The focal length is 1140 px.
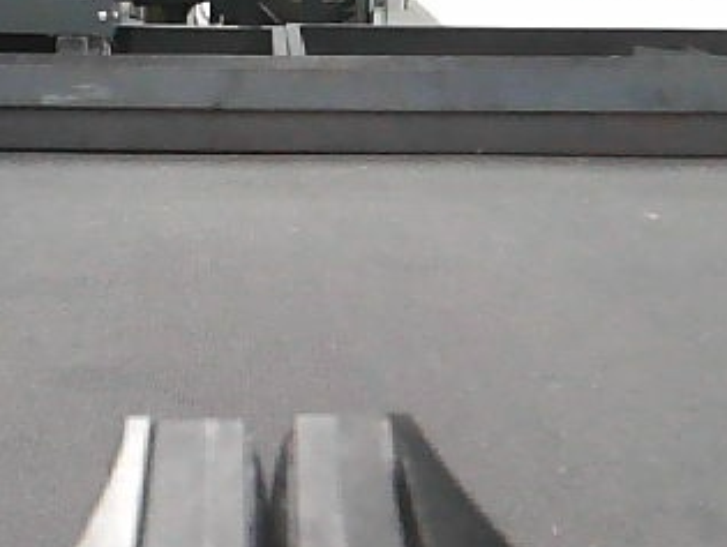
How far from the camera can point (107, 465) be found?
19.68 inches

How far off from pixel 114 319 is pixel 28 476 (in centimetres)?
17.0

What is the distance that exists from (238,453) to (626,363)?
539 millimetres

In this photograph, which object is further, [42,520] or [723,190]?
[723,190]

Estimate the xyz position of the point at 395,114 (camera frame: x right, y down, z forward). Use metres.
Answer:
(0.028, -0.139, 0.997)

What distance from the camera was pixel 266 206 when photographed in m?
0.859

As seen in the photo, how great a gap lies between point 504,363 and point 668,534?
6.23 inches

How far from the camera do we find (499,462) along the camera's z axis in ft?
1.696

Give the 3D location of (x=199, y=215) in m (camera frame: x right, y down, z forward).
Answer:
(-0.119, -0.042, 0.830)

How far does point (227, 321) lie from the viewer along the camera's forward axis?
0.649m

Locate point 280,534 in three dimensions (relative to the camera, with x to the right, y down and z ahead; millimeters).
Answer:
(-7, 21, 96)

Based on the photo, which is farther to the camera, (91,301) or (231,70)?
(231,70)

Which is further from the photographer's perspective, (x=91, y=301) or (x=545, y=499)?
(x=91, y=301)

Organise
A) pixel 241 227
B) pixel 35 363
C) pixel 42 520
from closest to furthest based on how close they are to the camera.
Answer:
pixel 42 520
pixel 35 363
pixel 241 227

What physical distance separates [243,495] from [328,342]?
53.4 centimetres

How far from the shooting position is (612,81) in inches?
39.51

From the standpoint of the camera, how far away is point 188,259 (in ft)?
2.435

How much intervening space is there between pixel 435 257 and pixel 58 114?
0.397 metres

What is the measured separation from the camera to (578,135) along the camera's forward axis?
1016 mm

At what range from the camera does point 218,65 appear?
984 mm

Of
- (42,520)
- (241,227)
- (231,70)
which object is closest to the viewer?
(42,520)

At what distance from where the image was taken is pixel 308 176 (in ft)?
3.073
